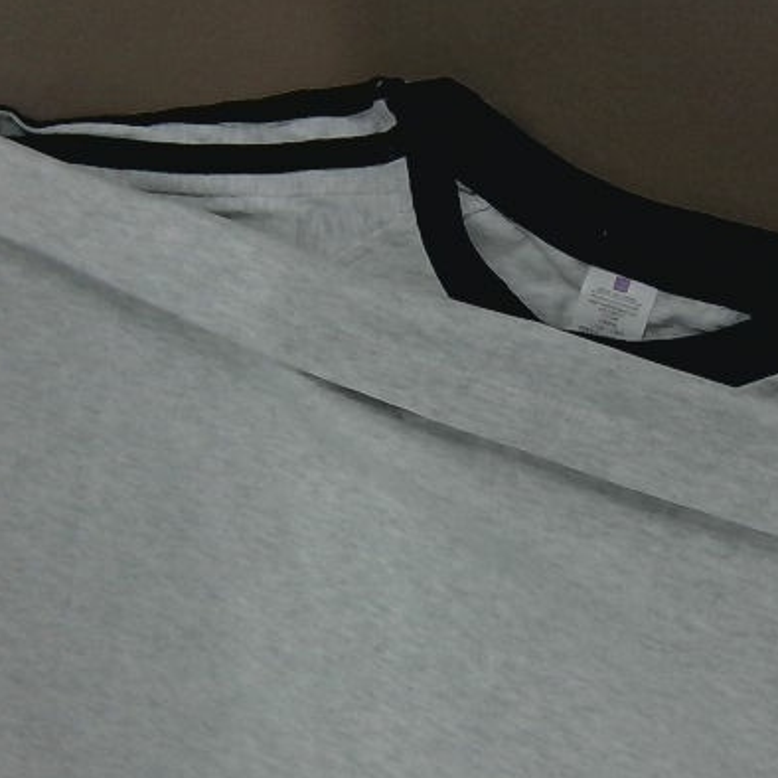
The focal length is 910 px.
Question: How far does the small white label at pixel (615, 305) lie from the point of view of this shot?
Answer: about 322 millimeters

Question: Determine whether the small white label at pixel (615, 305) is narrower than 10 millimeters.
Answer: no

